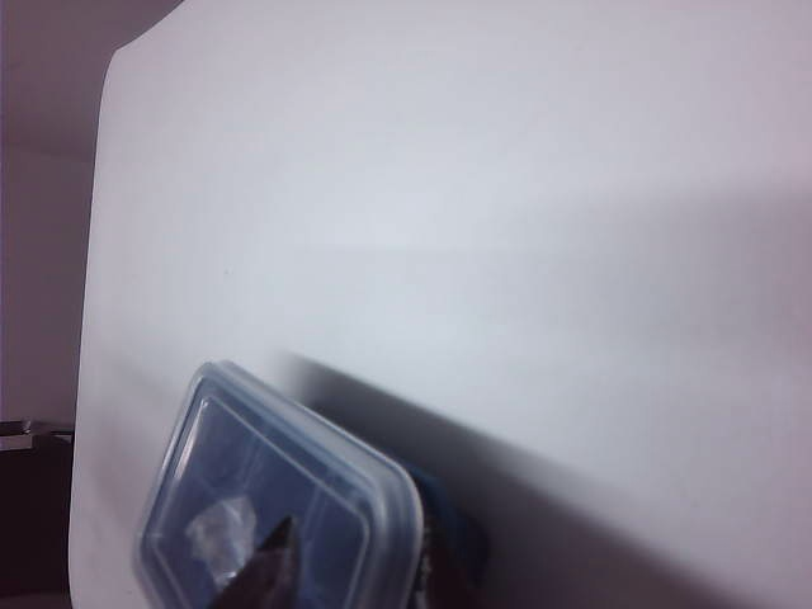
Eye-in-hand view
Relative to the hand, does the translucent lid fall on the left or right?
Left

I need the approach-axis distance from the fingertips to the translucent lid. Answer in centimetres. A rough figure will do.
5 centimeters

